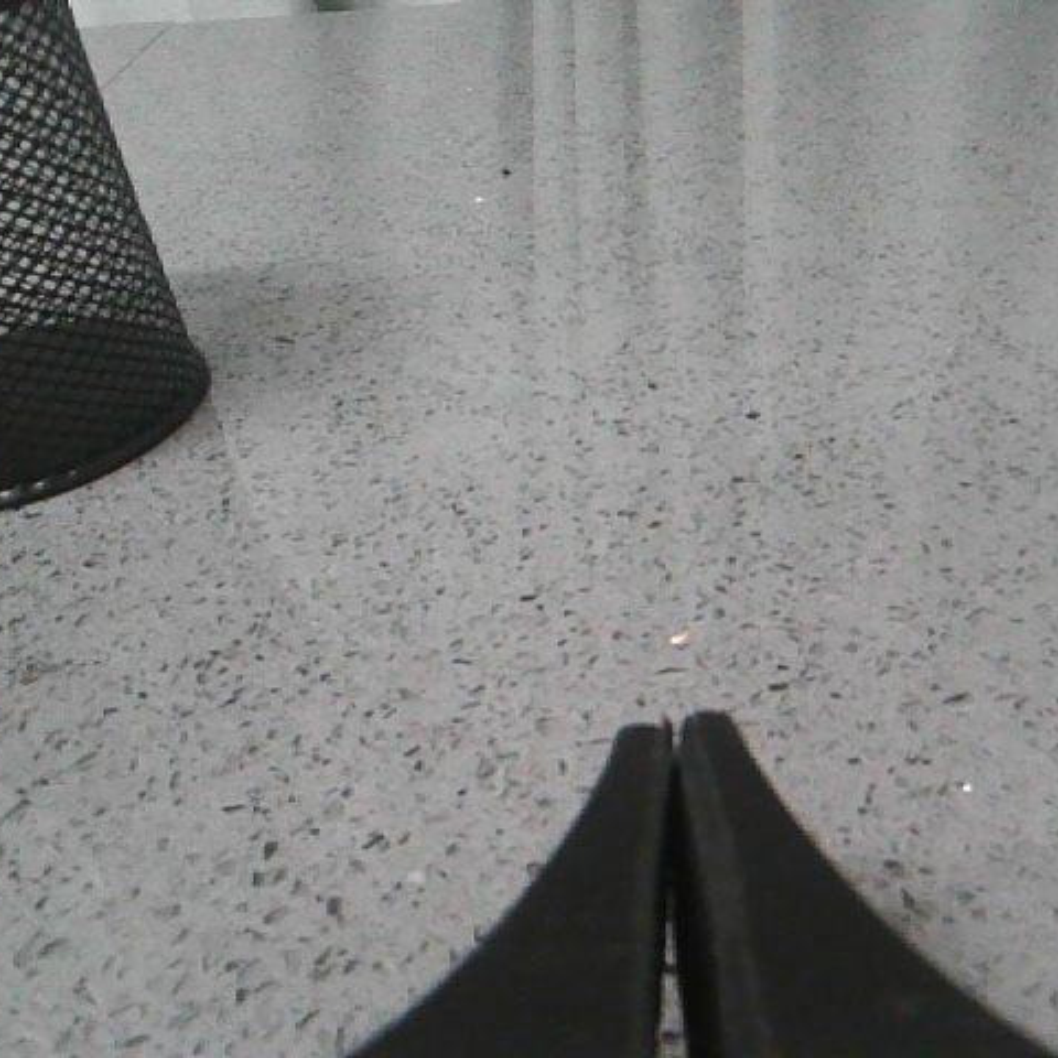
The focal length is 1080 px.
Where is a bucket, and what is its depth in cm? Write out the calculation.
Position in the image: (56, 289)
Endpoints: (88, 62), (88, 483)
Size in pixels = 483 - 62 = 421 px
Real size ≈ 8.6 cm
Depth = focal length * real size / size in pixels = 1080 * 8.6 / 421 = 22.1 cm
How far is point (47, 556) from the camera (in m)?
0.21
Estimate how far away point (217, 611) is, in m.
0.20
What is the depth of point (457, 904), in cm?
14.8
